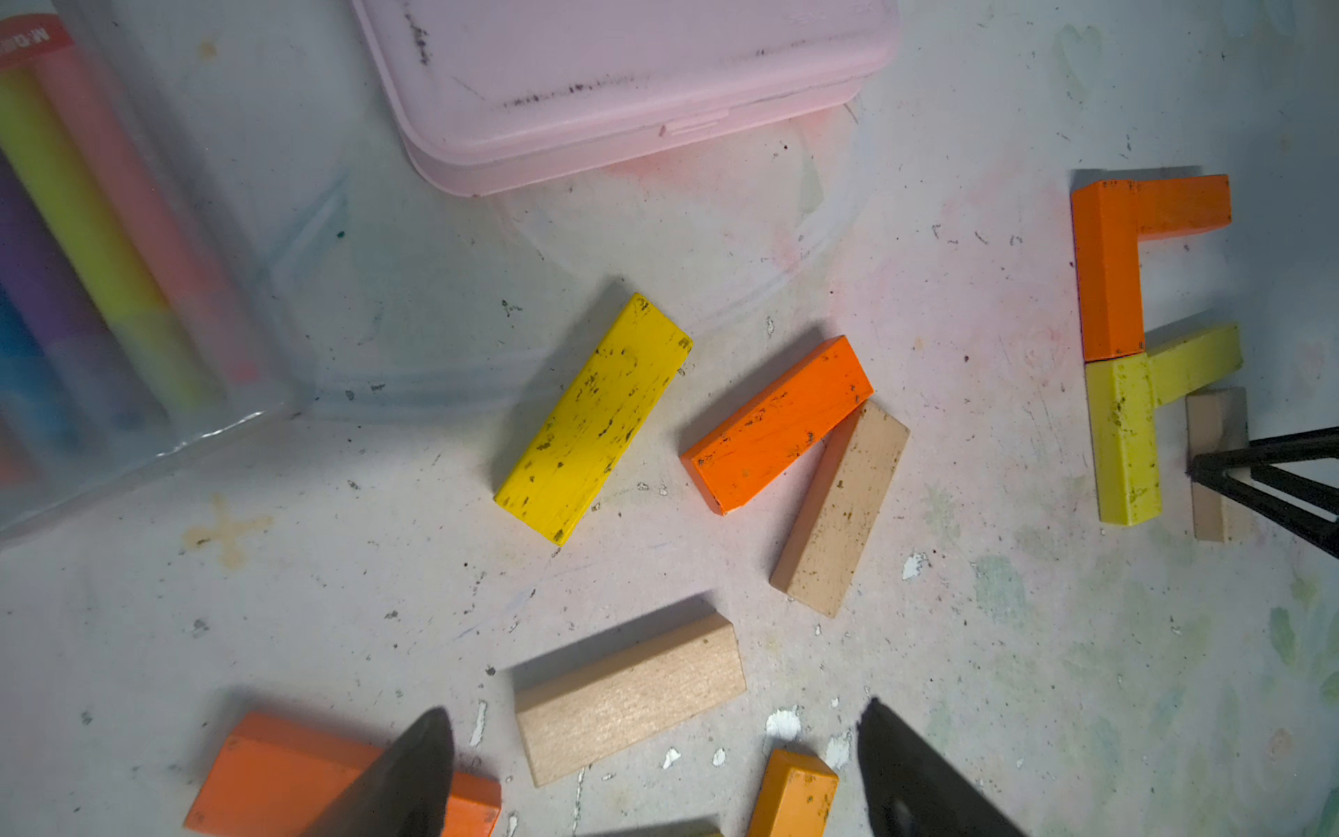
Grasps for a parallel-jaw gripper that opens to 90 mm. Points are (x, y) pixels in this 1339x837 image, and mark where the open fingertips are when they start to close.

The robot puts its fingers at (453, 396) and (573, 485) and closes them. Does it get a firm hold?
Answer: No

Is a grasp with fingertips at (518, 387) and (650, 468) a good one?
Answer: Yes

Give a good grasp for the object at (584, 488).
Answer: [[539, 372], [646, 458]]

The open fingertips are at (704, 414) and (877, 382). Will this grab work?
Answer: No

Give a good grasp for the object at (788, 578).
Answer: [[704, 379], [764, 527]]

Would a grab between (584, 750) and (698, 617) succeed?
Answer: No

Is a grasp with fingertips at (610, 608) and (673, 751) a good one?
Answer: Yes

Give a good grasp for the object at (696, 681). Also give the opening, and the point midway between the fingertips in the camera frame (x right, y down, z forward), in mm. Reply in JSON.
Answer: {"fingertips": [[616, 624], [647, 749]], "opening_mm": 52, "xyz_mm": [-9, 91, 191]}

